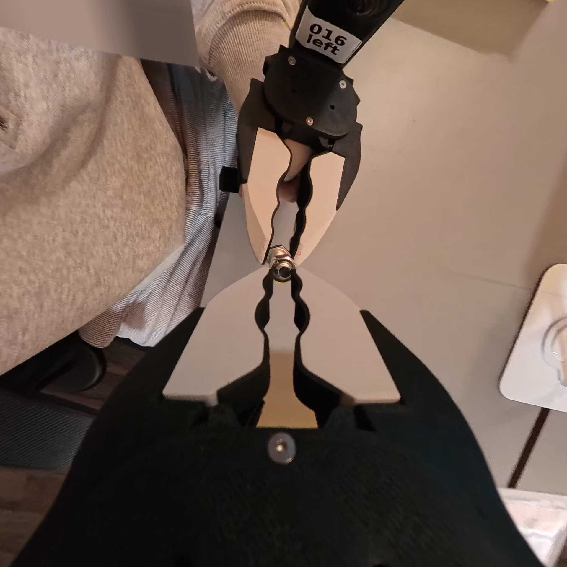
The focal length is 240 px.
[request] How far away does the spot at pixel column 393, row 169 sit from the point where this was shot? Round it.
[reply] It's roughly 12 in from the lens.
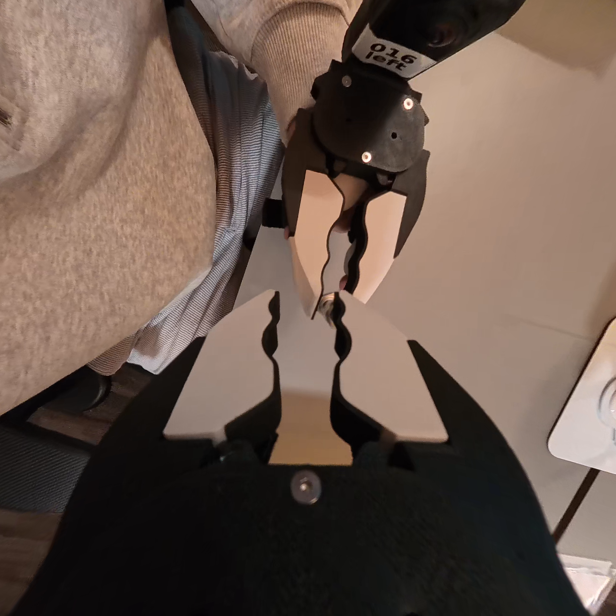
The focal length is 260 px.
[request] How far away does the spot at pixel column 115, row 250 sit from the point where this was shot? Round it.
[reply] It's roughly 8 in from the lens.
